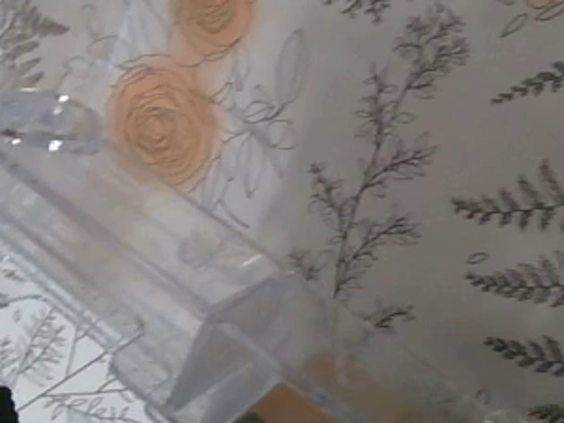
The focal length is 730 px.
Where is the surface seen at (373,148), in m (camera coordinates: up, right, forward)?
(0.017, 0.024, 0.192)

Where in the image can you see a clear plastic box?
(51, 173)

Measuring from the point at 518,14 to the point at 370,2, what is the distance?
0.038 metres

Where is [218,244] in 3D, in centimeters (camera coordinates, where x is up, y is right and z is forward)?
(-0.9, -1.8, 21.9)

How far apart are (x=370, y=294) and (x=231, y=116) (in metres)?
0.063

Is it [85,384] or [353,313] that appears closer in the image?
[353,313]

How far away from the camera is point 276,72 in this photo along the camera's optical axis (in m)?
0.200

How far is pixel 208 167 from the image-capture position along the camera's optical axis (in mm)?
218

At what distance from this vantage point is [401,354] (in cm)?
20.4

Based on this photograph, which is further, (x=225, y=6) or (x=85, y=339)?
(x=85, y=339)

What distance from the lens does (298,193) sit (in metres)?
0.206

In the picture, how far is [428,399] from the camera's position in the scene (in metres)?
0.199

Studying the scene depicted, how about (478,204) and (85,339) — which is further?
(85,339)

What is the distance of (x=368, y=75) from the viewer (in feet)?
0.616

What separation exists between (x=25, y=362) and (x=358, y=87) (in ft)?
0.541

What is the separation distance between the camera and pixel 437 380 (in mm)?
200

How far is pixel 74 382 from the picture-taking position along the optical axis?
26.6 cm

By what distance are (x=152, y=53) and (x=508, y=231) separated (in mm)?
114
